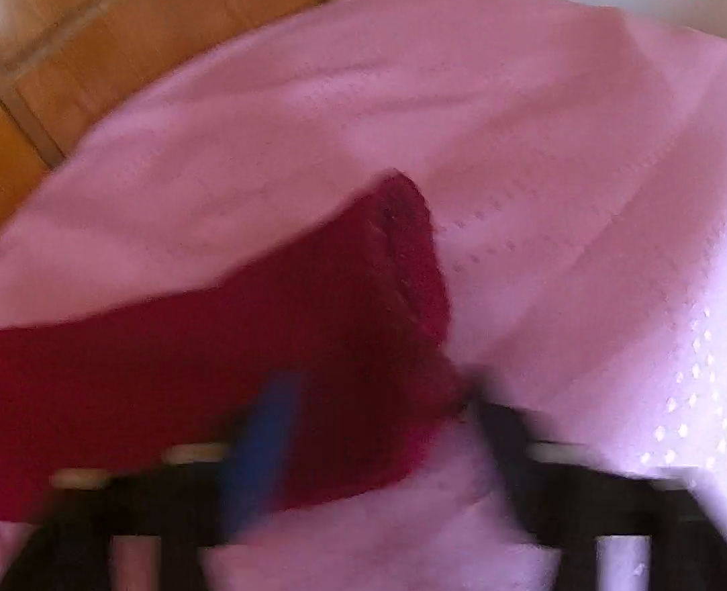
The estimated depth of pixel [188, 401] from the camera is 15.7 centimetres.
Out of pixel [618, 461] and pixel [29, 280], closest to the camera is pixel [618, 461].
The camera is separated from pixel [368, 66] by 28.7 centimetres.
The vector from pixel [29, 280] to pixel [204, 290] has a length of 21.6 centimetres.
